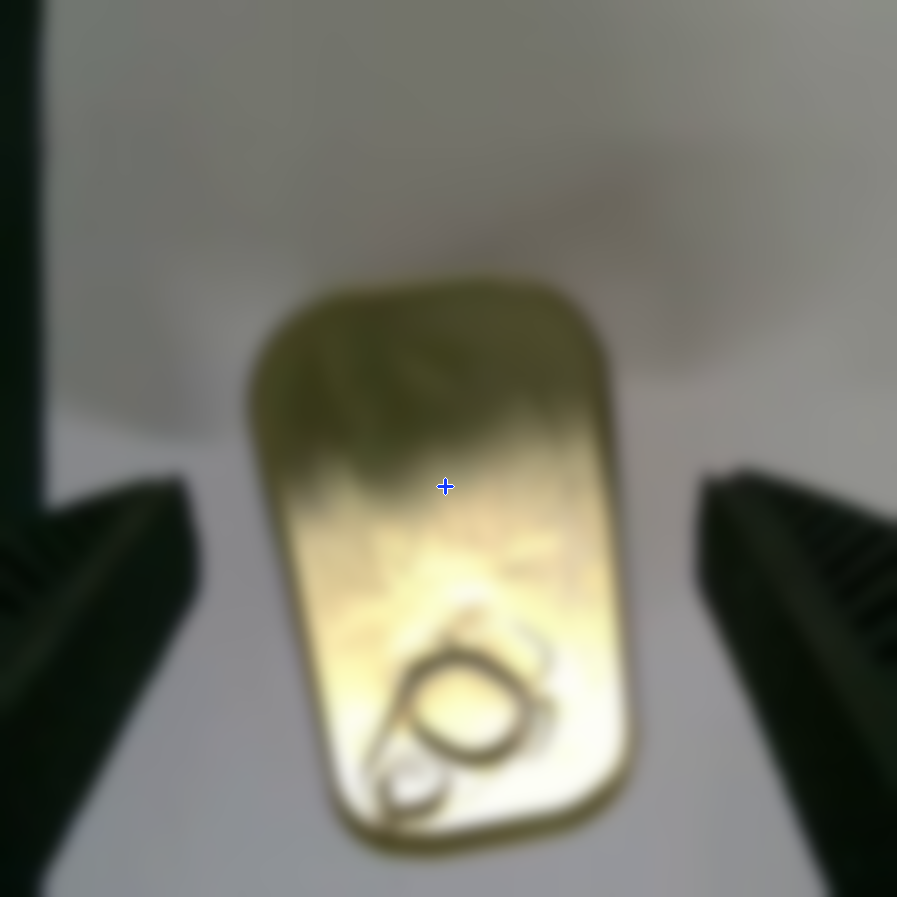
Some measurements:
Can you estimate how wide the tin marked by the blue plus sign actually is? 5.5 centimeters.
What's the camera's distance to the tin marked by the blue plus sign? 11.5 centimeters.
